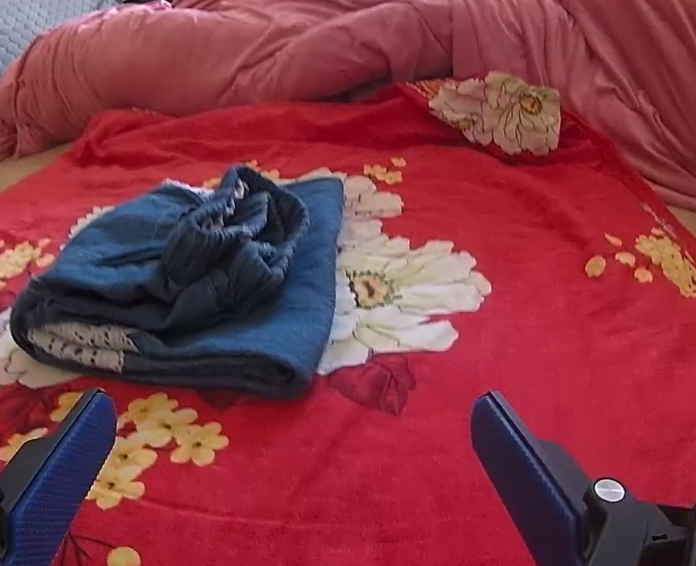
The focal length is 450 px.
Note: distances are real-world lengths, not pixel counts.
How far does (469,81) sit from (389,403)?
1.356 feet

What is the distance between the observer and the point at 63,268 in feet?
0.667

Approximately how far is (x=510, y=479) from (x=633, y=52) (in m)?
0.549

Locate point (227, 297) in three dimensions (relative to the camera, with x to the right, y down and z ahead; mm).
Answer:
(-63, 8, 227)

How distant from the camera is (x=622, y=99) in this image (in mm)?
432

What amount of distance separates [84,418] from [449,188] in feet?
1.274

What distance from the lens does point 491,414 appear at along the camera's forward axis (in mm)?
103

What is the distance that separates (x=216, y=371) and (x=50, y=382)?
10.1cm

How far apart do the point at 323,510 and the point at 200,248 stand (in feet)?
0.446

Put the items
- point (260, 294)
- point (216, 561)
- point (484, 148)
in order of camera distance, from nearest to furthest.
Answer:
point (216, 561)
point (260, 294)
point (484, 148)

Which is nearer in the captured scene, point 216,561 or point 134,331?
point 216,561

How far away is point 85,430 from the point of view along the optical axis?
0.285 feet

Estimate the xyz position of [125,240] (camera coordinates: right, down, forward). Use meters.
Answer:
(-0.145, -0.028, 0.263)

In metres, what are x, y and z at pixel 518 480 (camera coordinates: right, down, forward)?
(0.039, 0.043, 0.086)

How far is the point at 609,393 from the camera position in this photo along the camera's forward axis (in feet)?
0.611

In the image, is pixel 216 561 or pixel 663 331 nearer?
pixel 216 561

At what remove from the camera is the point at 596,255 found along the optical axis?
0.944ft

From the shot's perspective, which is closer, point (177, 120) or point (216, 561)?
point (216, 561)

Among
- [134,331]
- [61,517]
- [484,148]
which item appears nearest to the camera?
[61,517]

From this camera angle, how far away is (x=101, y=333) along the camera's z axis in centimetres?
20.4

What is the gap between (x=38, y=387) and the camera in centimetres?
19.4

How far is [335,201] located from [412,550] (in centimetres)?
26.4

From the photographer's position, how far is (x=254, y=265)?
0.223 metres
